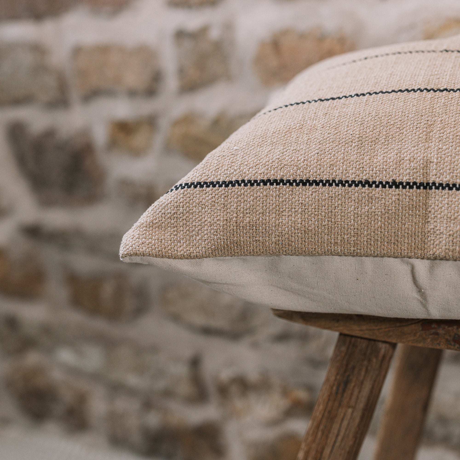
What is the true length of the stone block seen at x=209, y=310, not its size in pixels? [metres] Approximately 0.20 meters.
